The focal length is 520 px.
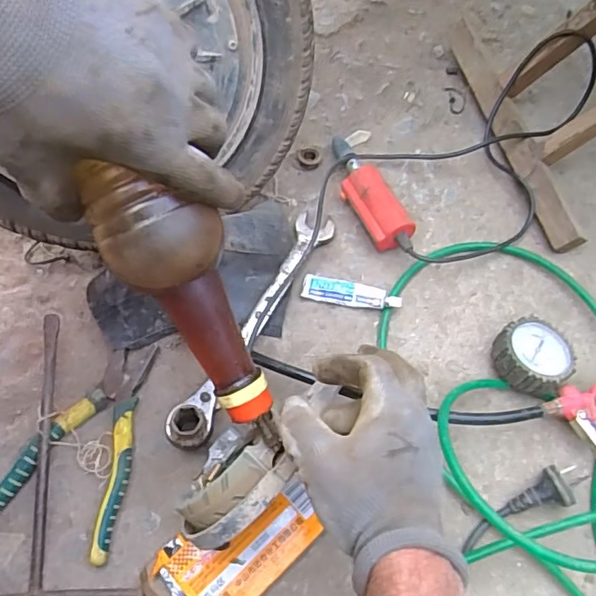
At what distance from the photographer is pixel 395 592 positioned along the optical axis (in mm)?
242

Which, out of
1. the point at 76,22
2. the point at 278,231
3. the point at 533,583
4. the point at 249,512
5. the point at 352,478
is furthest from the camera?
the point at 278,231

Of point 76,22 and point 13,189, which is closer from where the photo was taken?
point 76,22

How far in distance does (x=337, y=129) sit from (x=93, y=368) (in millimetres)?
385

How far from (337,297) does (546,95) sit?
0.425 metres

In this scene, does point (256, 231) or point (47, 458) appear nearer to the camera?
point (47, 458)

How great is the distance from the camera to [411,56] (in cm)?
69.1

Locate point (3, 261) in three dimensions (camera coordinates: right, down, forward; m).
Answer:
(-0.295, -0.036, 0.537)

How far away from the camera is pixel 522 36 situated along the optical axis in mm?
741

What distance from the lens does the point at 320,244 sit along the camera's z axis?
55.9 centimetres

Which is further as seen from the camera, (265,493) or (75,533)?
(75,533)

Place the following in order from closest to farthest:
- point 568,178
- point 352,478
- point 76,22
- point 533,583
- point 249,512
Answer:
point 76,22, point 352,478, point 249,512, point 533,583, point 568,178

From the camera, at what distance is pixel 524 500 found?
0.453 meters

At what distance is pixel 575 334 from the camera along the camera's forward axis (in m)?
0.536

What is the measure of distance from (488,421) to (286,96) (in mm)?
342

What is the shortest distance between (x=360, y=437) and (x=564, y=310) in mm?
358

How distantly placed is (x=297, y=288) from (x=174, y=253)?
246mm

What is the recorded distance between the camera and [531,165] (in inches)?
23.08

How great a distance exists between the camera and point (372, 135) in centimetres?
63.0

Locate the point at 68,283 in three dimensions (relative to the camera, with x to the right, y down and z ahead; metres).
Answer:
(-0.228, -0.014, 0.530)

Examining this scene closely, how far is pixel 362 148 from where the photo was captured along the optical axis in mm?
624

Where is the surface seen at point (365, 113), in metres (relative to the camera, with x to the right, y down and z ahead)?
(0.082, -0.225, 0.642)

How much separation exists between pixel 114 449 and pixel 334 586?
0.221 metres
